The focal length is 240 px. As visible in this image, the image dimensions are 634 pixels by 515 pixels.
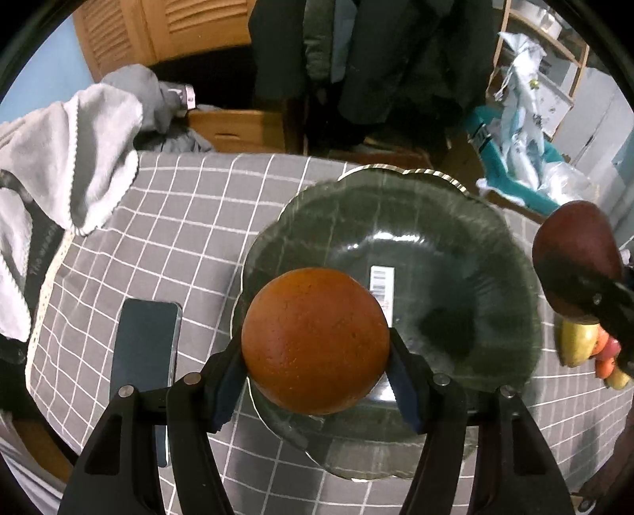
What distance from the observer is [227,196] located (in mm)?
240

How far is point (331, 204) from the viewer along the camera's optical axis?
23.0 cm

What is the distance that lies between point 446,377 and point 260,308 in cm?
7.5

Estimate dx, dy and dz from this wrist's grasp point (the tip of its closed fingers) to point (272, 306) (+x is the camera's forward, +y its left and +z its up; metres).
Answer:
(-0.043, 0.016, 0.020)

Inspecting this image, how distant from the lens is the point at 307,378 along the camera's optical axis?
7.8 centimetres

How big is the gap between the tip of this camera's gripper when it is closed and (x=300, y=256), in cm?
10.5

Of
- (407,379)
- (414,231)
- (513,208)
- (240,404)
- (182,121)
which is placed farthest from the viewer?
(182,121)

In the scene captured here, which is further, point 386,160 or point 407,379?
point 386,160

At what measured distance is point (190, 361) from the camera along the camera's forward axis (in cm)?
18.5

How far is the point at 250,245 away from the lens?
0.23 metres

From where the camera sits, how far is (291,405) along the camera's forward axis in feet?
0.27

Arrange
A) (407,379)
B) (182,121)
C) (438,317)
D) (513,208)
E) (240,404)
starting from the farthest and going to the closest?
(182,121)
(513,208)
(438,317)
(240,404)
(407,379)

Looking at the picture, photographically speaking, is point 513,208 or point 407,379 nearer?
point 407,379

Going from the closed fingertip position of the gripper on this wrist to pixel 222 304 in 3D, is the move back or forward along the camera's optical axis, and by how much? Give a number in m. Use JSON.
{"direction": "forward", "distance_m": 0.079}

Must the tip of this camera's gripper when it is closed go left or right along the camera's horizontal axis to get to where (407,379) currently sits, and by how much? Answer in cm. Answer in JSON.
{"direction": "right", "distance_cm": 3.3}

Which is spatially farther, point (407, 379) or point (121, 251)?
point (121, 251)

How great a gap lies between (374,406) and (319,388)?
125mm

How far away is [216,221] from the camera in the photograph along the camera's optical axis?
0.773 feet

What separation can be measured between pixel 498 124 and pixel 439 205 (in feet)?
1.33

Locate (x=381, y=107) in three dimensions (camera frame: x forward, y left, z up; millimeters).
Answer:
(355, -118, 287)

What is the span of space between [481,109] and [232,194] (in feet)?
1.84

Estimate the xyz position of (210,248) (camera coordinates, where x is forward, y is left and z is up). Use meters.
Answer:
(0.228, 0.105, 0.019)

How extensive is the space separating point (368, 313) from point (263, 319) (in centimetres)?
4.0

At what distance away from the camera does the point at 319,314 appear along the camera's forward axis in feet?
0.28

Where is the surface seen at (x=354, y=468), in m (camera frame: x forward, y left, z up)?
(0.147, -0.032, -0.165)

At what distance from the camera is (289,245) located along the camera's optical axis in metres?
0.23

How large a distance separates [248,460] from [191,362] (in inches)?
3.93
